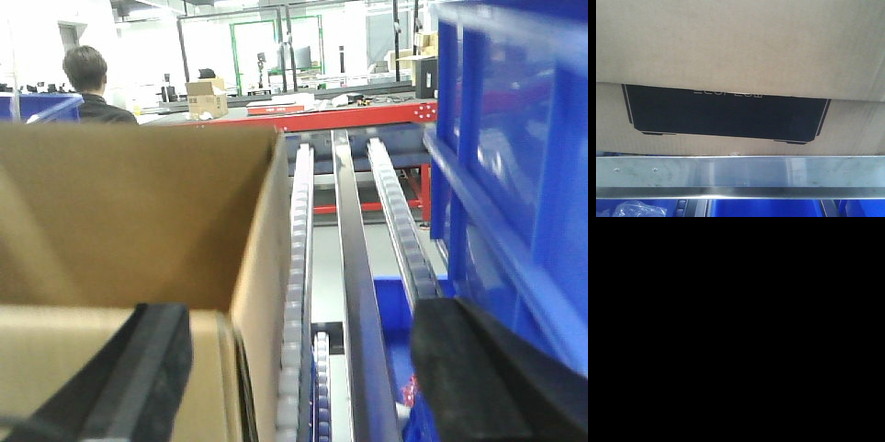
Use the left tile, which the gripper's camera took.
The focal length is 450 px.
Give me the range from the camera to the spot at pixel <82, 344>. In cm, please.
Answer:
16.9
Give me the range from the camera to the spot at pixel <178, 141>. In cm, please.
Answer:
44.4
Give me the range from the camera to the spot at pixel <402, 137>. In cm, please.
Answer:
123.3
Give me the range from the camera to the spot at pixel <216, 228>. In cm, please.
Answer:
48.7
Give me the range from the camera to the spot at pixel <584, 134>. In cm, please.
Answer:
25.6
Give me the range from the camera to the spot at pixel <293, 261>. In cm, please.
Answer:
67.8
